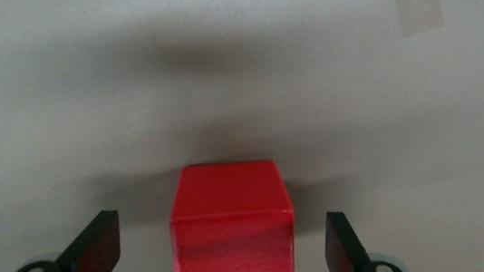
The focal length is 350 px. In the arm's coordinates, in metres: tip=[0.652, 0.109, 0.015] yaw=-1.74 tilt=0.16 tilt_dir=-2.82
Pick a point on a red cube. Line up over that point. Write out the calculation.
Red cube: at (231, 228)
Spot straight below the gripper: (223, 220)
Gap right in the image ≈ 0.003 m
Gap up in the image ≈ 0.013 m, ignoring height (the point only appears below the landing spot because of the viewpoint)
Image right, in the arm's axes = (cos(yaw), sin(yaw)) = (cos(-1.74), sin(-1.74)) = (-0.168, -0.986)
Image up, in the arm's axes = (-sin(yaw), cos(yaw)) = (0.986, -0.168)
Move = gap right × image right + gap up × image up = 0.003 × (-0.168, -0.986) + 0.013 × (0.986, -0.168) = (0.012, -0.005) m
Target = tip + move = (0.652, 0.109) + (0.012, -0.005) = (0.664, 0.104) m
Length of the move = √(0.012² + (-0.005)²) = 0.013 m
Lined up before moving (within 0.02 m)? 0.013 < 0.02, so yes
